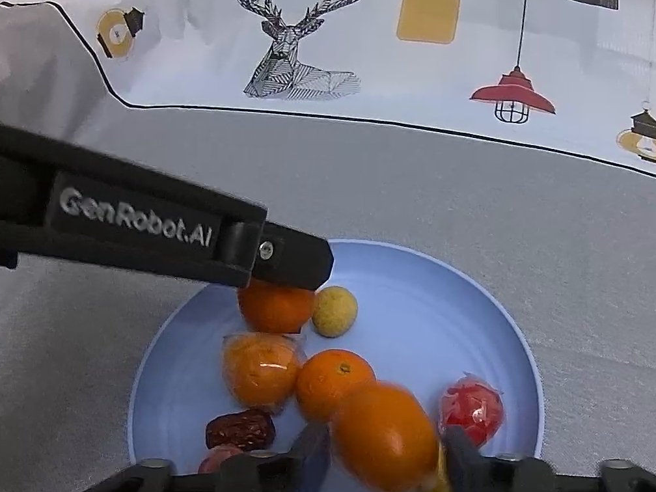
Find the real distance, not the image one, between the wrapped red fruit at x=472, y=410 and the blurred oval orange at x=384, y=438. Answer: 9.1 centimetres
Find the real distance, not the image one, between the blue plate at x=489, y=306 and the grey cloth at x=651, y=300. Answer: 12.6 centimetres
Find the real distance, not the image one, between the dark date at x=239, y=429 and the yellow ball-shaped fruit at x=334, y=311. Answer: 8.3 centimetres
